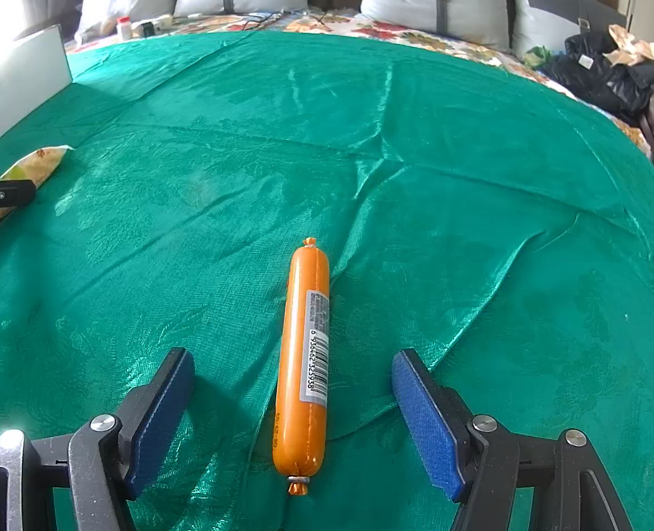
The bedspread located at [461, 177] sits 20.8 centimeters from the camera.
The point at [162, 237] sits 15.7 centimeters from the camera.
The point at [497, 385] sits 12.0 centimeters from the camera.
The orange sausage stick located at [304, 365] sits 10.4 centimeters from the camera.
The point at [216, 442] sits 10.0 centimeters from the camera.
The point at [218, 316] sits 13.2 centimeters from the camera.
